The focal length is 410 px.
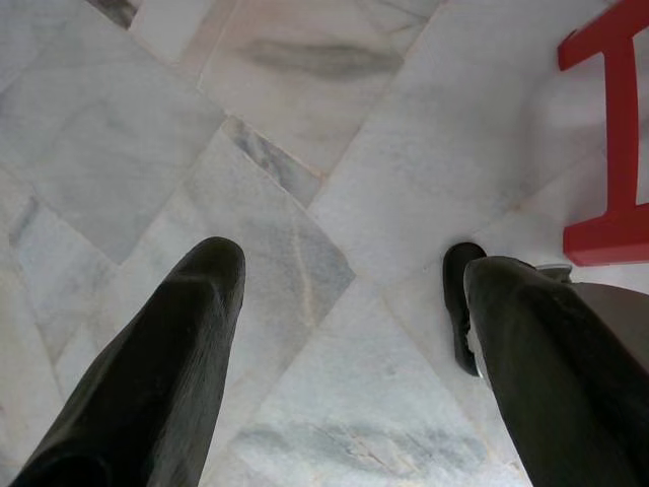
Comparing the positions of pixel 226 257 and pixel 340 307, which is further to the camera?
pixel 340 307

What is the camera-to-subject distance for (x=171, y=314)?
69mm

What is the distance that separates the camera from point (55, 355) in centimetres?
71.6

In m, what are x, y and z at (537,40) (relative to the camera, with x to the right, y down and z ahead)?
(0.314, -0.299, 0.609)

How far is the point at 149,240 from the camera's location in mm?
691

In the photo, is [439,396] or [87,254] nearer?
[439,396]

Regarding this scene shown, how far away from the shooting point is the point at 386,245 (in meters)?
0.63

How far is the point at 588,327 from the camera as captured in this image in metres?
0.06

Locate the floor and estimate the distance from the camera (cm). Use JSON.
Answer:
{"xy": [204, 133], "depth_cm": 67.8}

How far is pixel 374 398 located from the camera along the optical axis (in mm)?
636

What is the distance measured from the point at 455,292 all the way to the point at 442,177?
6.87 inches

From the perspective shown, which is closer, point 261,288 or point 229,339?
point 229,339

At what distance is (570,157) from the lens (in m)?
0.60

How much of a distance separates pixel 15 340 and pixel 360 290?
2.022 feet

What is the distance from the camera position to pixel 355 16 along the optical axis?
0.65 m

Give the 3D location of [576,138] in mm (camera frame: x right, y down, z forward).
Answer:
(365, -151, 599)

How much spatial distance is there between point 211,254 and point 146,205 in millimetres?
663

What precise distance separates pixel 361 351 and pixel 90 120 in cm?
60.4
